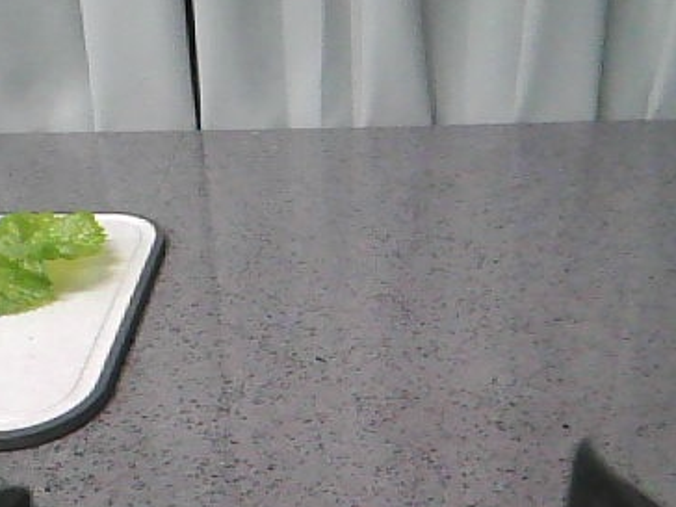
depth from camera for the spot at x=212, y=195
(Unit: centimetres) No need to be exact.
Roughly 67 cm
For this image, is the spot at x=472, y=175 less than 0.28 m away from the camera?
No
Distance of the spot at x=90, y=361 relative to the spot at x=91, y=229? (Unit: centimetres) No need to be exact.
Roughly 12 cm
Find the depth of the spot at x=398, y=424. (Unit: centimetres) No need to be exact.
Roughly 43 cm
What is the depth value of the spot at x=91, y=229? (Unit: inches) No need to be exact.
Roughly 22 in
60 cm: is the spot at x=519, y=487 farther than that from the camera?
No
